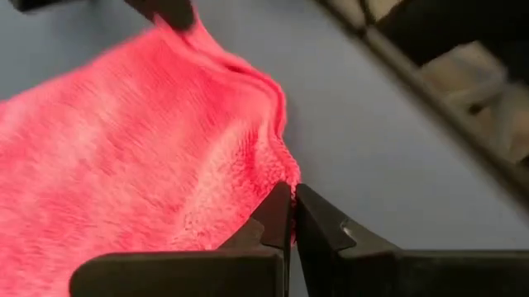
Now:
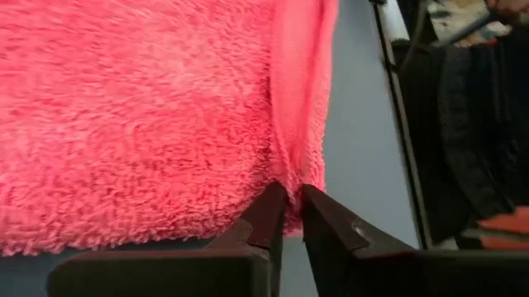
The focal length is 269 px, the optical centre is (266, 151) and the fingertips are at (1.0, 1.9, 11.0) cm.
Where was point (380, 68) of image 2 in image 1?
[345, 41]
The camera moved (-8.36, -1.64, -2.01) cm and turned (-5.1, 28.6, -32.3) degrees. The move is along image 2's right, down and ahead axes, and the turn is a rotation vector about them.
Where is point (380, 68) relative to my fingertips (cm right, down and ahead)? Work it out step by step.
Same point in image 1: (345, 41)
Lens distortion: small
Without the rotation = (345, 41) rotated by (5.1, -28.6, 32.3) degrees = (267, 43)
Disparity in x = 267 - 380 = -113 px
Pixels from centre = 267 - 266 = 1 px
Depth = (focal length · move right - pixels from centre · move ahead) / disparity = (269 · (-8.36) - 1 · (-2.01)) / (-113) = (-2248.84 - (-2.01)) / (-113) = -2246.83 / (-113) = 19.9 cm
Right of the camera = (x - centre x) · depth / focal length = (380 - 266) · 19.9 / 269 = 8.4 cm
Down from the camera = (y - centre y) · depth / focal length = (68 - 151) · 19.9 / 269 = -6.1 cm
From the fingertips = (right, down, depth) - fingertips = (8.4, -6.1, 19.9) - (1.0, 1.9, 11.0) = (7.4, -8.0, 8.9) cm
Is that point where the fingertips would close? no
